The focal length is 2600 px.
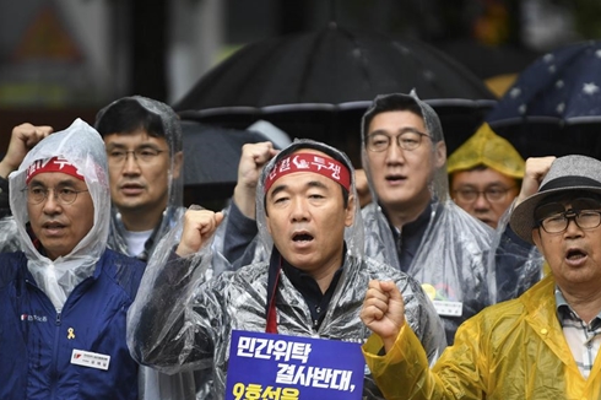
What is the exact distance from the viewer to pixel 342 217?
29.1 ft

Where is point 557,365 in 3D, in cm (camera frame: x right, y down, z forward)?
(81, 52, 817)

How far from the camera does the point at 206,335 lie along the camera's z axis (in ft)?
29.1

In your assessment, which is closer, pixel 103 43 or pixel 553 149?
pixel 553 149

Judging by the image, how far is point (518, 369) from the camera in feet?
27.2

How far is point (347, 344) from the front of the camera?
27.6 ft

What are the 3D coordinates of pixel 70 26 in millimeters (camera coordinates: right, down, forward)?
(-3564, -2690, 40250)

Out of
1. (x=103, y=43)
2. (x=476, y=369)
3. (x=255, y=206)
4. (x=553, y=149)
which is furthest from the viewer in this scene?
(x=103, y=43)

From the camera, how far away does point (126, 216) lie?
435 inches

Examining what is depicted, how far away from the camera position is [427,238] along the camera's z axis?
10.8 metres

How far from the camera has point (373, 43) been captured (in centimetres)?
1400

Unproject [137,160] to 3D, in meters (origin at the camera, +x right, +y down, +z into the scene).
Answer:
(-0.69, -0.17, 11.06)

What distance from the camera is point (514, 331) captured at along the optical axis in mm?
8394

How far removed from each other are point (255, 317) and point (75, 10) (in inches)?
1262

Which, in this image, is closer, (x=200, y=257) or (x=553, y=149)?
(x=200, y=257)

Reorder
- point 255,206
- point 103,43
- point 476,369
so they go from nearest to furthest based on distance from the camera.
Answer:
point 476,369 < point 255,206 < point 103,43

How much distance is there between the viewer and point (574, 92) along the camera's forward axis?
12.6 metres

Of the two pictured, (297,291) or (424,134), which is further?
(424,134)

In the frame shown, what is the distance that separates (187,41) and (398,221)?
3121 cm

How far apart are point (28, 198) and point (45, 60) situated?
30723 mm

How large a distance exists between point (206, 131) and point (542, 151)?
5.37 ft

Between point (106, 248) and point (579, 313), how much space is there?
1904mm

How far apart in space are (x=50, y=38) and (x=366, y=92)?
1080 inches
